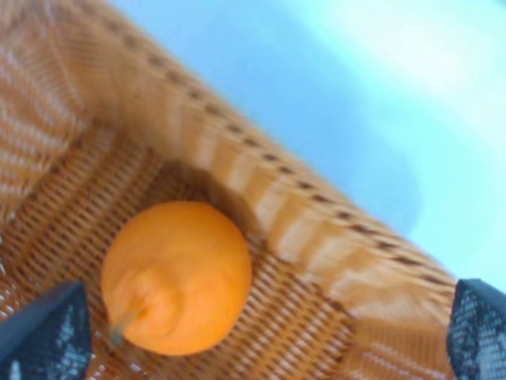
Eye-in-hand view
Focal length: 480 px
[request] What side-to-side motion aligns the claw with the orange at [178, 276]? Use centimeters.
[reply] The sideways correction needed to align the end effector with the orange at [178, 276] is 3.7 cm left.
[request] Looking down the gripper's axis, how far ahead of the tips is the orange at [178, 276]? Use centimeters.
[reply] For the fingertips to be even with the orange at [178, 276], the arm must advance 10.4 cm.
